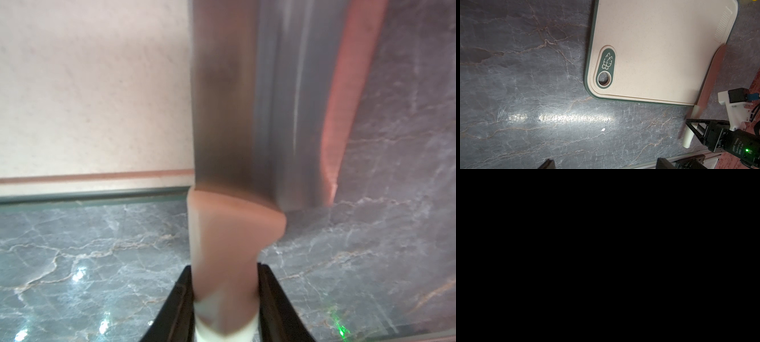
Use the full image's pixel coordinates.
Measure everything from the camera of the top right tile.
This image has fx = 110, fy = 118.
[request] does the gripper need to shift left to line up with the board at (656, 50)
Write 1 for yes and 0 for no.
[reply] 0
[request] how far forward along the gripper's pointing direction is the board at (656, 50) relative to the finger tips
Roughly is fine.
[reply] The board at (656, 50): 19 centimetres.
